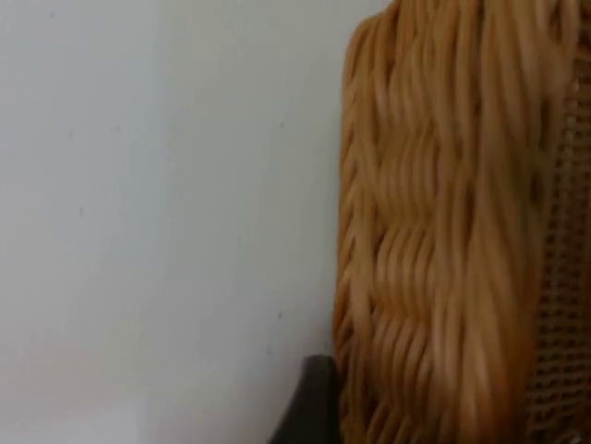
Please tell me the depth of pixel <143, 65> as seen from the camera. 118 mm.
Compute the depth of pixel <173, 19> in camera coordinates. 120 mm.
what depth is pixel <18, 276> at 111 mm.
Pixel <173, 19> from pixel <155, 321>, distance? 65 mm.
